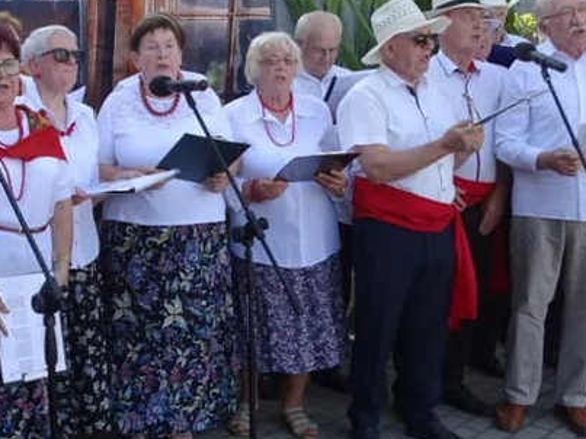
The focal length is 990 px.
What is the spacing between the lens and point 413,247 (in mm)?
4636

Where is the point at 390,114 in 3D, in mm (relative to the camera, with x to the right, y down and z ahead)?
(425, -471, 4478)

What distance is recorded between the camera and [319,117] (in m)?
4.88

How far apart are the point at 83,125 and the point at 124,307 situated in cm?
83

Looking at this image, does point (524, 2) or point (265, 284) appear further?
point (524, 2)

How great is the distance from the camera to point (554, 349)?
6236 mm

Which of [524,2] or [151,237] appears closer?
[151,237]

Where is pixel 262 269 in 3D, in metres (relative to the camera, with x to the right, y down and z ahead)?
(-0.15, 0.24, 4.83)

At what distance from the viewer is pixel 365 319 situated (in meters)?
4.74

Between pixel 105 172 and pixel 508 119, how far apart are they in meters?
2.09

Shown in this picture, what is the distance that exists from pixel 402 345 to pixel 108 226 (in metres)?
1.54

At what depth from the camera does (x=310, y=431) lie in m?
4.97

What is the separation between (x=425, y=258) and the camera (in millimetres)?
4669

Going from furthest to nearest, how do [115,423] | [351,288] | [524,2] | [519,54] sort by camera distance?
[524,2] > [351,288] > [115,423] > [519,54]

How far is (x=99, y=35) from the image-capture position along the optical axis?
6299 millimetres

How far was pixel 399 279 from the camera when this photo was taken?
4647mm

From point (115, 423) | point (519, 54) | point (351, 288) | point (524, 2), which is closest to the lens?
point (519, 54)

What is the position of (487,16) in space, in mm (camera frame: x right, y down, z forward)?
(1057, -1117, 5567)

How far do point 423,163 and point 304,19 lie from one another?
4.61 ft

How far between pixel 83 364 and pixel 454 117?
2.04 m

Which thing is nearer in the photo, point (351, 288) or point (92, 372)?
point (92, 372)

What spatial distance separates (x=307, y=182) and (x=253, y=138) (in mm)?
330

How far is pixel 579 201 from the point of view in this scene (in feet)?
16.3
